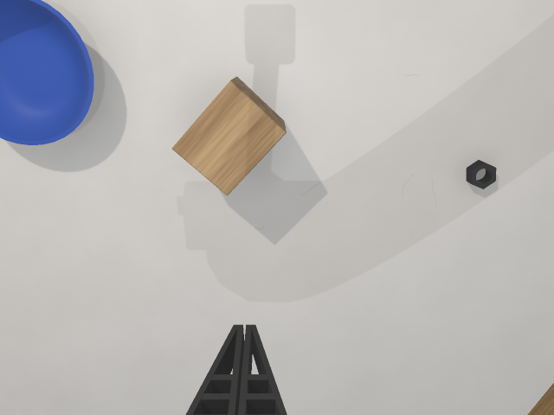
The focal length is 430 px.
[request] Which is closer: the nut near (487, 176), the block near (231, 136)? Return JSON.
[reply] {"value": "block"}
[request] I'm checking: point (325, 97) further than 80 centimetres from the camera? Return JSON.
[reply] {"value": false}
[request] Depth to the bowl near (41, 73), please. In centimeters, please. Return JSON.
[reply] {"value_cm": 31.7}
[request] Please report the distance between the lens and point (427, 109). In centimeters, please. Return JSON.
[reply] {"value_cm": 33.3}
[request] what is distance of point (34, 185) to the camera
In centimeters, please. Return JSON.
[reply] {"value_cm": 34.9}
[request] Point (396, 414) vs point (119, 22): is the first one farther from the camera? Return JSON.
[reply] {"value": true}
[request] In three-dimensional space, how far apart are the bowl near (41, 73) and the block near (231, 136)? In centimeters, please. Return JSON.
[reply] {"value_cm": 15.7}
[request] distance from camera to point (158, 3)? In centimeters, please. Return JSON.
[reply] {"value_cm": 30.6}
